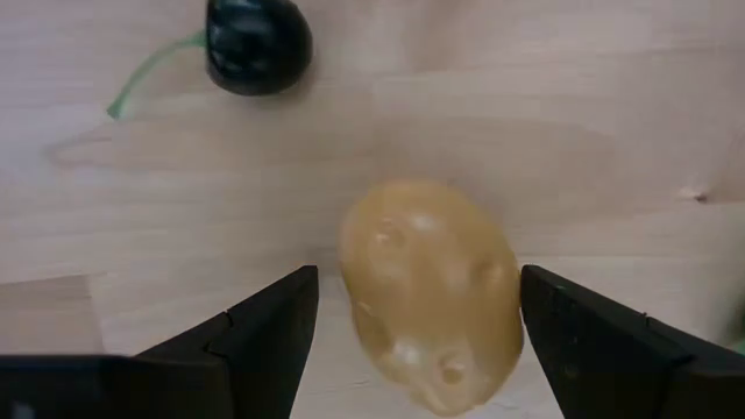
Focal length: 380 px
Question: Estimate the distance from the camera to the tan lumpy toy potato @ x=431, y=292. [centimeters] Round it. Don't use digits.
Answer: Eight centimetres.

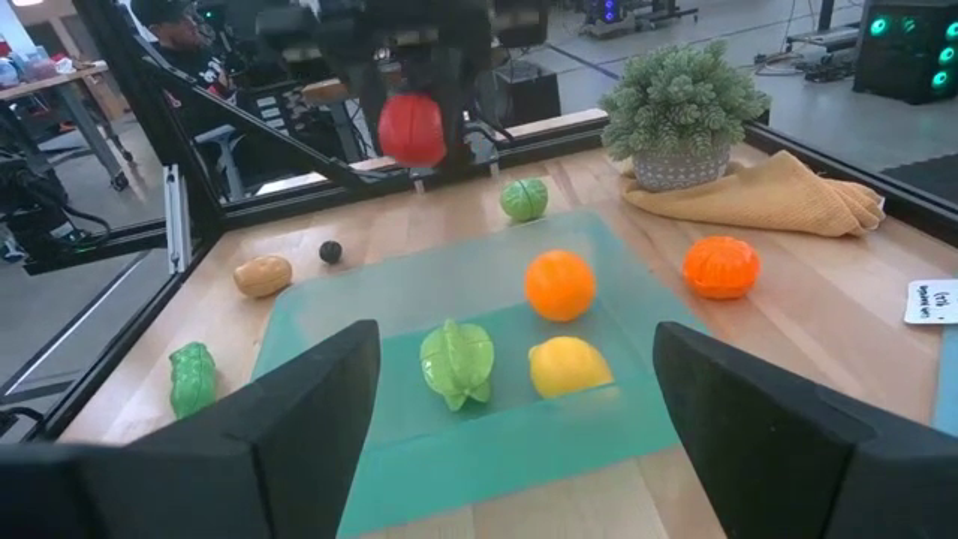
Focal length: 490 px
Question: Estimate the distance from the camera to the orange. [centimeters] Round it. Don't use digits.
Answer: Thirty-six centimetres.

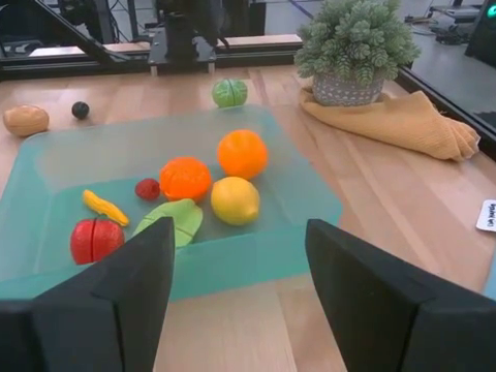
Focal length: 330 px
Question: Estimate the distance from the camera to the lemon. [centimeters] Round it. Don't use digits.
Answer: Thirty centimetres.

